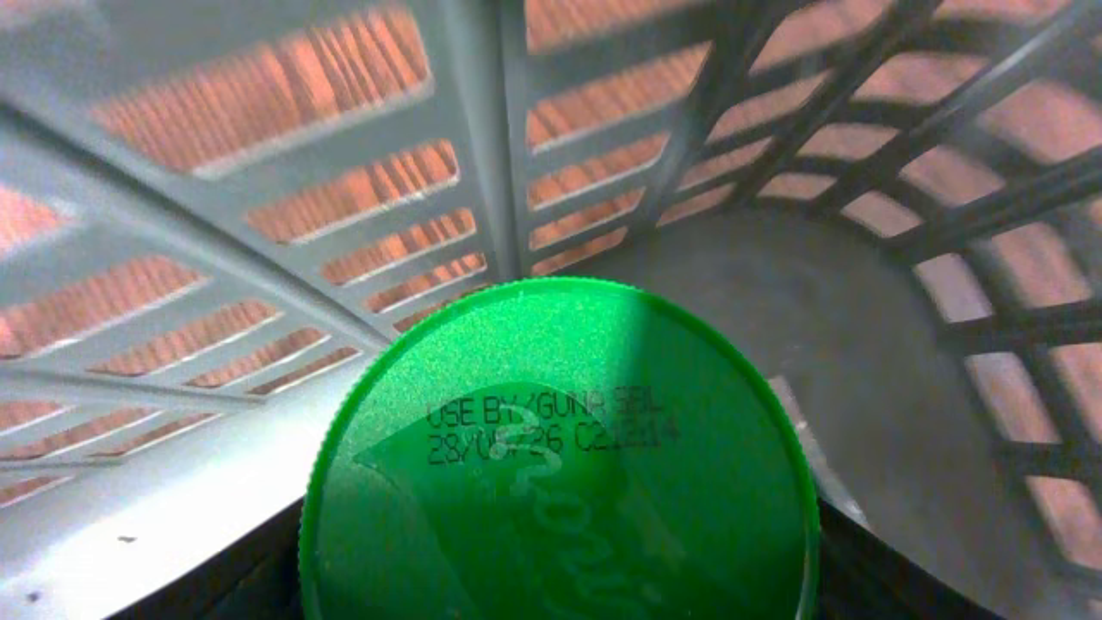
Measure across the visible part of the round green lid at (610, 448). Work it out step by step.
Real size ~ 6.3 cm
Edges: (322, 448), (801, 448)
Size in the image = 801 - 322 = 479 px
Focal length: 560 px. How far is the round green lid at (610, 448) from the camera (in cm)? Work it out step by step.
Depth = focal length * real size / size in the image = 560 * 6.3 / 479 = 7.4 cm
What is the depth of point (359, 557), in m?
0.07
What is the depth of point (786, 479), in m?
0.07
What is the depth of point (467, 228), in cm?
9.7
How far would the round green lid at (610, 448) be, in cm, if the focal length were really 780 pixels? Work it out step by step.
Depth = focal length * real size / size in the image = 780 * 6.3 / 479 = 10.3 cm
